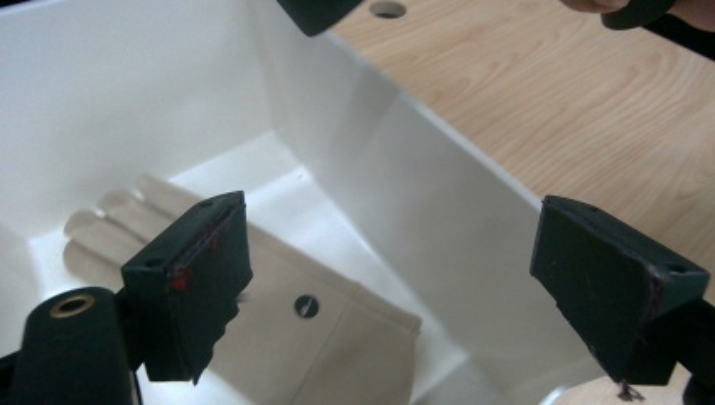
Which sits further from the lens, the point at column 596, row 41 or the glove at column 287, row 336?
the point at column 596, row 41
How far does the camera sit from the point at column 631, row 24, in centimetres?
approx. 14.6 centimetres
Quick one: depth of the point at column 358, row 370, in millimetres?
approx. 206 millimetres
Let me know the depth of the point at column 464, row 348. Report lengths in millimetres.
approx. 226 millimetres
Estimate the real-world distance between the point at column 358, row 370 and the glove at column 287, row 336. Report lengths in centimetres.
approx. 4.5 centimetres
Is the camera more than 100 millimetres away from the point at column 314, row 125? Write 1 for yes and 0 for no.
1
